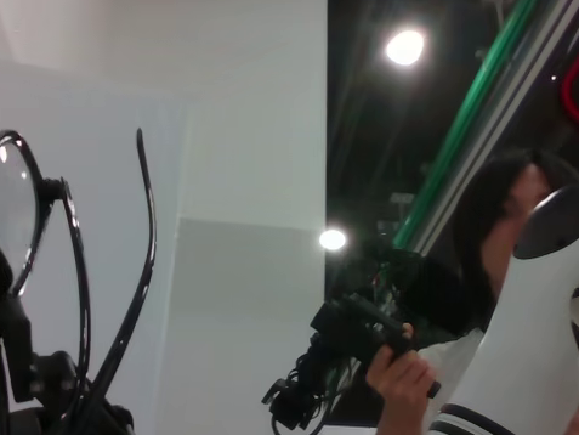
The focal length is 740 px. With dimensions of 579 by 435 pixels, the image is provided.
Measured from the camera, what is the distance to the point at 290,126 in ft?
7.652

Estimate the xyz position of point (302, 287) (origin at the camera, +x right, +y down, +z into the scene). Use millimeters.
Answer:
(37, 192, 2020)

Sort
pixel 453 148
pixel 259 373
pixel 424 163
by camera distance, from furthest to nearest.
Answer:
pixel 424 163, pixel 453 148, pixel 259 373

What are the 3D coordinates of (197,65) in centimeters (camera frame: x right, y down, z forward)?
(-29.9, -49.3, 242.0)

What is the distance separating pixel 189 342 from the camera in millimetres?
1899

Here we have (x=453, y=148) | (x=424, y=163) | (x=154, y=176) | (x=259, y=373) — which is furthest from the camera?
(x=424, y=163)

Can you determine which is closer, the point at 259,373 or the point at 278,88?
the point at 259,373

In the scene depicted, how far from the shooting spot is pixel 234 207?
214.4 centimetres

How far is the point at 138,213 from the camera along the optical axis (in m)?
0.971

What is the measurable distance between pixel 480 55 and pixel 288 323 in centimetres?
266.3

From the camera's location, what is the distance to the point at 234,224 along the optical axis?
211.3 cm

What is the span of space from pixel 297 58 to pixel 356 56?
1.775 meters

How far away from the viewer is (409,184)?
5125 mm

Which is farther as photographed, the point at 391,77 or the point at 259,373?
the point at 391,77

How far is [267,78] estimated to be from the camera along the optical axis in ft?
7.976

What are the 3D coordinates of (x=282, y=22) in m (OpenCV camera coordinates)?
(-0.025, -0.669, 2.578)

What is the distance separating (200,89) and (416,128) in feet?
8.267

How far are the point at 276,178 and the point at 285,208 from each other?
0.112 metres

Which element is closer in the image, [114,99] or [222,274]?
[114,99]

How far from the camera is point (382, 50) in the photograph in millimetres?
4150

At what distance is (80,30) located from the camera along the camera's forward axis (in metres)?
2.159

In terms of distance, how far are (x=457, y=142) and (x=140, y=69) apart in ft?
7.296

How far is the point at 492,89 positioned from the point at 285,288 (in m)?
2.124
